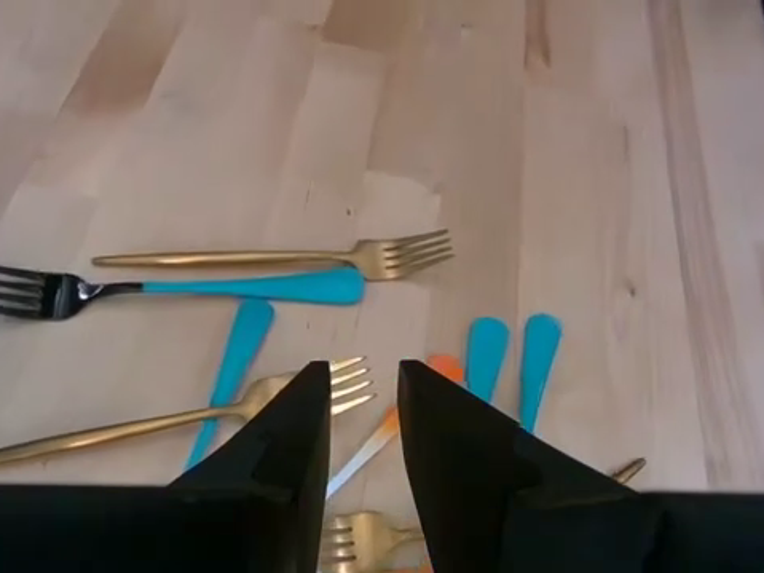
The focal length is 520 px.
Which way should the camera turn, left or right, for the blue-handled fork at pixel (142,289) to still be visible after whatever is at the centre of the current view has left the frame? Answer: left
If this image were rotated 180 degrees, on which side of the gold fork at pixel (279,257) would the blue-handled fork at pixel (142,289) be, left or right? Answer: right
